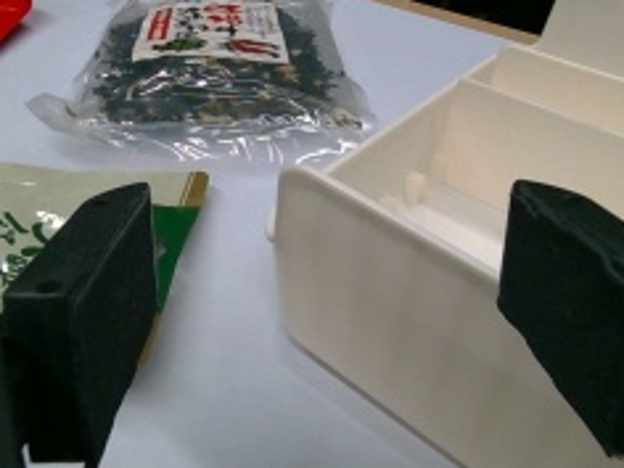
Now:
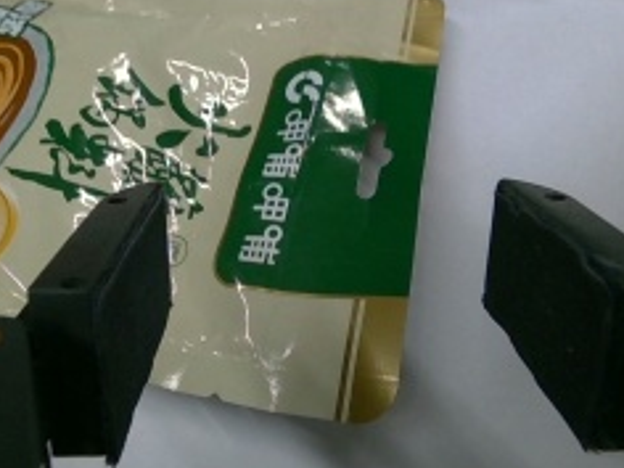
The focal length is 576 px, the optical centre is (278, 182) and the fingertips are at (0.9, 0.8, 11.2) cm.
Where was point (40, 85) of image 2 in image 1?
out of view
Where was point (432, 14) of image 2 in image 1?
[201, 182]
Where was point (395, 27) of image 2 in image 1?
[179, 189]
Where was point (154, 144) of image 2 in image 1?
[19, 253]
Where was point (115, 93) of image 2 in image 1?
out of view
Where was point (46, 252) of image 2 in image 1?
out of view
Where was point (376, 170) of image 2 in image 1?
[156, 257]
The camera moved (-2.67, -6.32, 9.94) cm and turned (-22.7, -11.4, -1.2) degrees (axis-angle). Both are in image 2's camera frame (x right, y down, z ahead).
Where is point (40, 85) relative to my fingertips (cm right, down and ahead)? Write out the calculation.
In image 1: out of view, so can't triangulate
Estimated depth ~ 17.1 cm
Right of the camera = (x - centre x) * depth / focal length = (40 - 278) * 17.1 / 576 = -7.1 cm
Down from the camera = (y - centre y) * depth / focal length = (85 - 182) * 17.1 / 576 = -2.9 cm
Offset = (right, down, depth) - fingertips = (-7.1, -2.9, 17.1) - (0.9, 0.8, 11.2) = (-8.0, -3.7, 5.9) cm
If I closed now, would that point be between the fingertips? no
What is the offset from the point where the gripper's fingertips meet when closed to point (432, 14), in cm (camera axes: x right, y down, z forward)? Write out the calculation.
In image 1: (201, 182)
Lens distortion: small
Without the rotation = (201, 182) rotated by (22.7, 11.4, 1.2) degrees = (319, -59)
Shift in x = 319 - 432 = -113 px
Pixels from centre = 319 - 278 = 41 px
Depth = (focal length * move right - pixels from centre * move ahead) / shift = (576 * (-2.67) - 41 * 9.94) / (-113) = (-1537.92 - 407.54) / (-113) = -1945.46 / (-113) = 17.2 cm
Right of the camera = (x - centre x) * depth / focal length = (432 - 278) * 17.2 / 576 = 4.6 cm
Down from the camera = (y - centre y) * depth / focal length = (14 - 182) * 17.2 / 576 = -5.0 cm
Offset = (right, down, depth) - fingertips = (4.6, -5.0, 17.2) - (0.9, 0.8, 11.2) = (3.7, -5.8, 6.0) cm
If I closed now, would that point be between the fingertips? no
